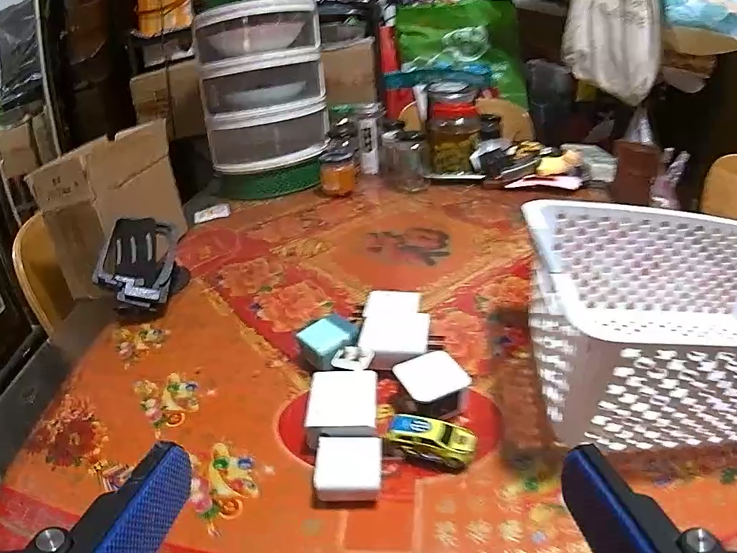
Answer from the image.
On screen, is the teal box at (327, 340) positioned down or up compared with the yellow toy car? Up
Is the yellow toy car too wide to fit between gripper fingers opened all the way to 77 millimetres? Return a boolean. False
